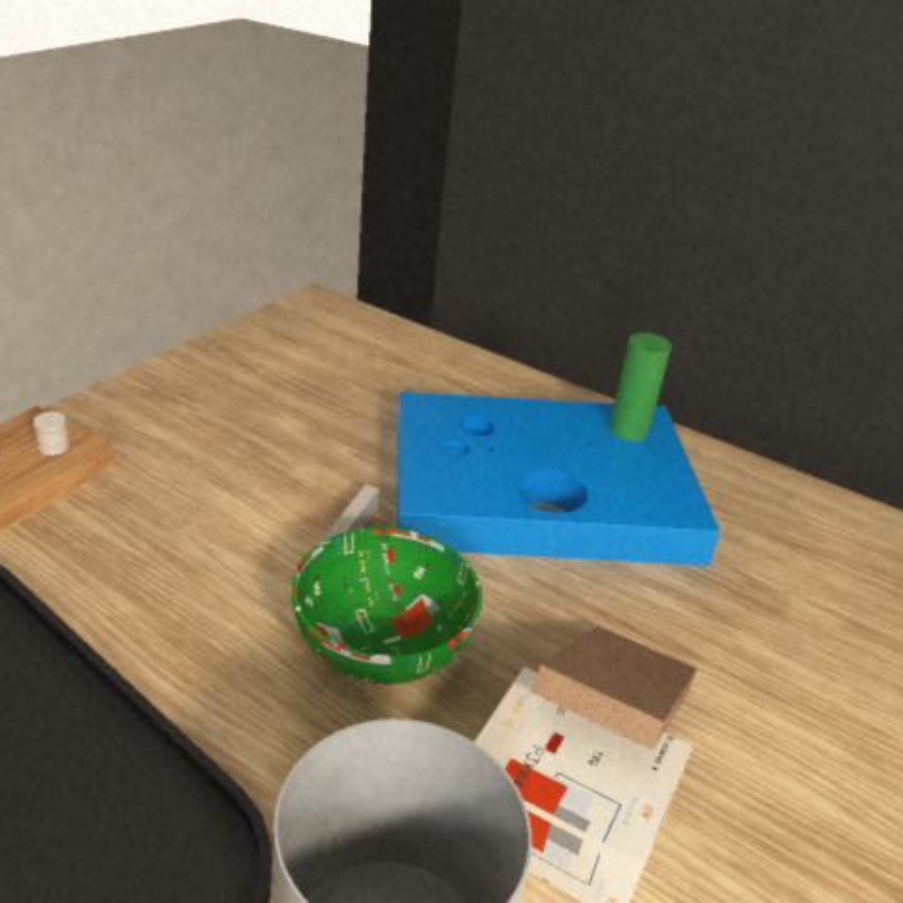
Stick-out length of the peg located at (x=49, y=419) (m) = 0.021
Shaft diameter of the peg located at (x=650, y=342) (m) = 0.027
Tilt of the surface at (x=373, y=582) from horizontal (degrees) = 50
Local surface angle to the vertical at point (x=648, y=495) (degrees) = 90
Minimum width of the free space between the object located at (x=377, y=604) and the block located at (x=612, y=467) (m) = 0.037
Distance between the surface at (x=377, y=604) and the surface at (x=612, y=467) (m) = 0.196
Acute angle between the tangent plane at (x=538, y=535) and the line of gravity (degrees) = 0
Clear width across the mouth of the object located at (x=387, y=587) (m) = 0.096
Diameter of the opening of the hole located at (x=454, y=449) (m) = 0.021
